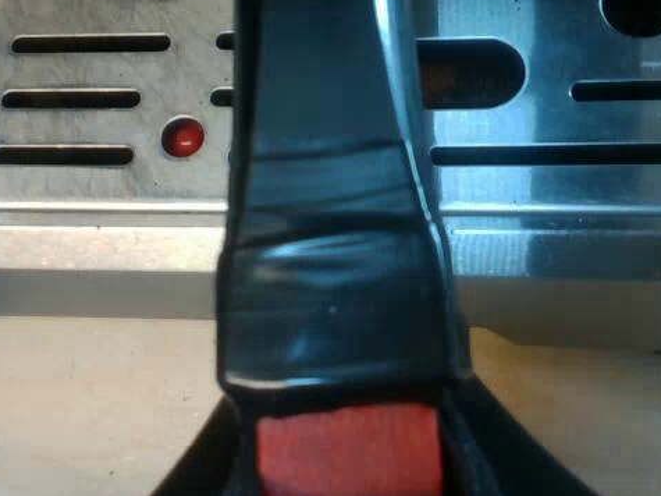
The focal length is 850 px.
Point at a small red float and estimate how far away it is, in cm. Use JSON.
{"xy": [182, 138], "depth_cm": 21.2}
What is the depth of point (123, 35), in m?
0.22
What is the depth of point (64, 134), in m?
0.21
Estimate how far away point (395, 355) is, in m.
0.09
